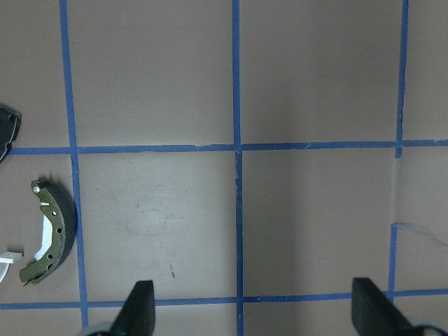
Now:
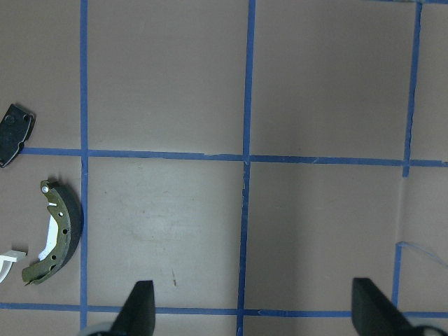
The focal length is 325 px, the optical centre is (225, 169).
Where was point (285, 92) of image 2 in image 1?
[274, 78]
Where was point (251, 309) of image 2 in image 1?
[250, 296]
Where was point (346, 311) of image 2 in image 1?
[346, 292]
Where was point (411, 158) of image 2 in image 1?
[403, 139]
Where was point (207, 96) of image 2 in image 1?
[195, 87]
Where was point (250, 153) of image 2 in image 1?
[242, 142]
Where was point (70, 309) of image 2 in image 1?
[70, 306]
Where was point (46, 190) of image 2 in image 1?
[37, 190]
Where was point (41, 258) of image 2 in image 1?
[38, 258]
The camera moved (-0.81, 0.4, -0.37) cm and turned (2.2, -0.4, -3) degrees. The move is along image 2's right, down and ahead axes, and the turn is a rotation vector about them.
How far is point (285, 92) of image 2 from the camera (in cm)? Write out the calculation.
Match in image 1: (274, 78)
Lens distortion: small
Without the rotation = (274, 78) rotated by (-2.2, 0.4, 3) degrees = (280, 94)
Disparity in x = 280 - 285 = -5 px, too small to triangulate
Estimated depth ≈ 47.9 cm
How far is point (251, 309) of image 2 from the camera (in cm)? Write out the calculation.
Match in image 1: (250, 296)
Lens distortion: small
Without the rotation = (250, 296) rotated by (-2.2, 0.4, 3) degrees = (246, 312)
Disparity in x = 246 - 251 = -5 px, too small to triangulate
Estimated depth ≈ 50.5 cm
